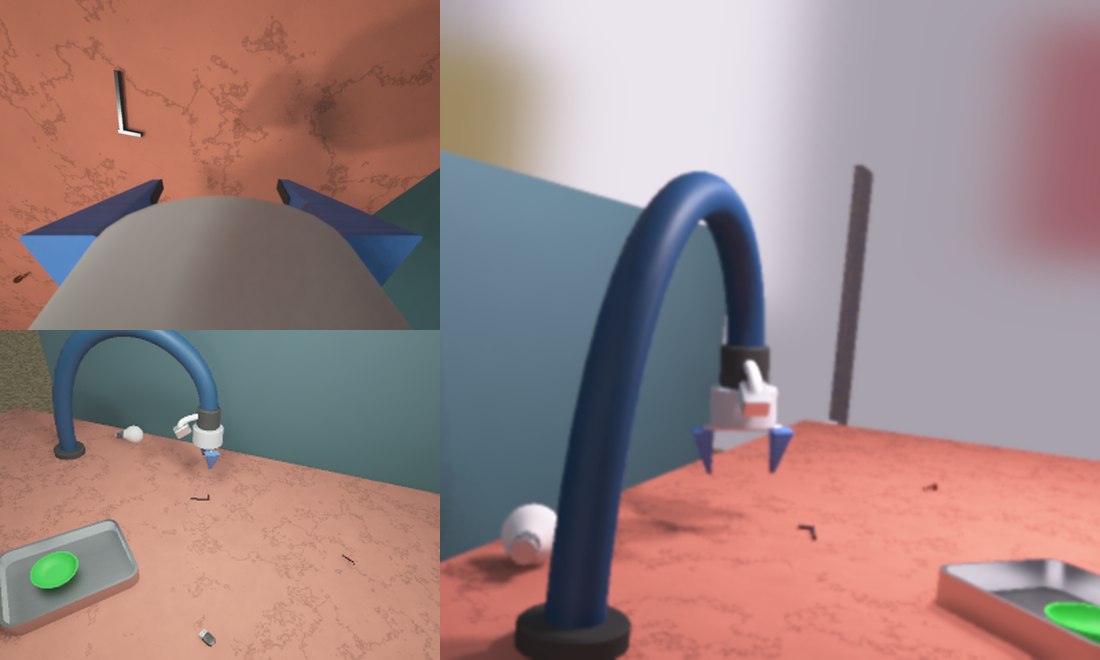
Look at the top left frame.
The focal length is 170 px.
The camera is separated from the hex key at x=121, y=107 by 15.0 cm.
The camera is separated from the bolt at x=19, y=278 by 31.0 cm.
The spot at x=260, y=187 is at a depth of 18.8 cm.
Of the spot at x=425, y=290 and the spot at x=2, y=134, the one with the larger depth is the spot at x=425, y=290.
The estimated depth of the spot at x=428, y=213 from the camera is 32.4 cm.
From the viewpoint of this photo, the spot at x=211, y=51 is 12.9 cm away.
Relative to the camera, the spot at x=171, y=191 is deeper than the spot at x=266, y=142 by 3.7 cm.
